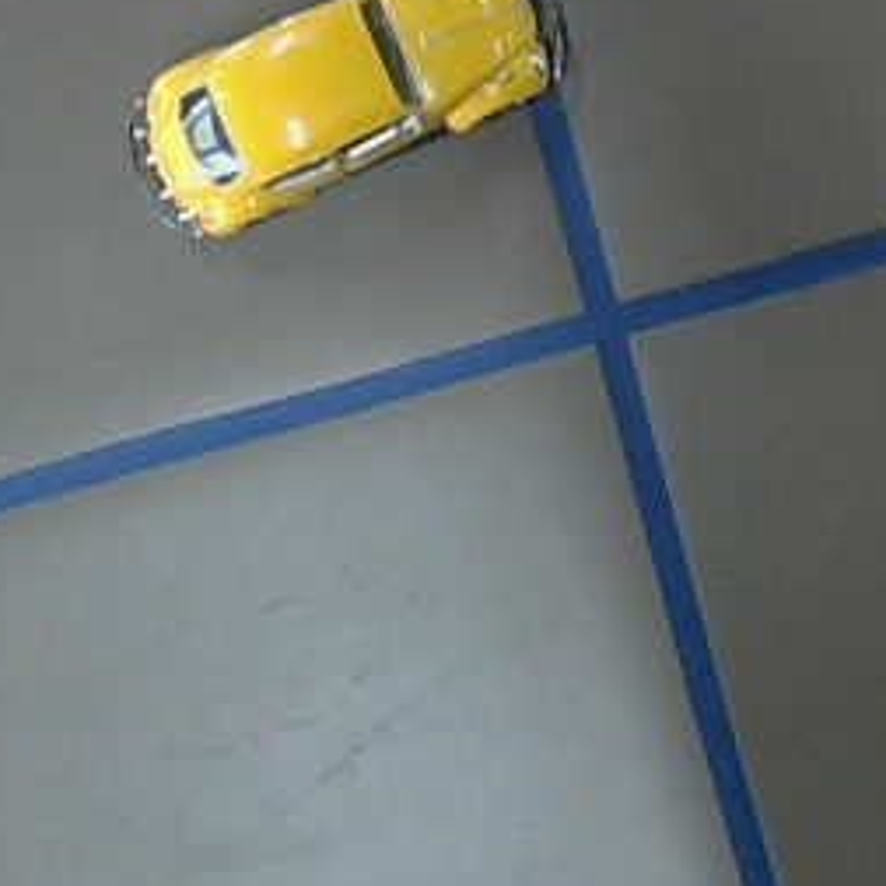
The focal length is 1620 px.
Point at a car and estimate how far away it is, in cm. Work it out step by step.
Position in the image: (250, 127)
Endpoints: (312, 9), (380, 158)
Apparent size = sqrt((380 - 312)**2 + (158 - 9)**2) = 164 px
Physical size ~ 4.4 cm
Distance from the camera = focal length * physical size / apparent size = 1620 * 4.4 / 164 = 43.5 cm
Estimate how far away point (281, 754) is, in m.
0.500
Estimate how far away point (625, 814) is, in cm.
50.5
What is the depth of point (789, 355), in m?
0.488
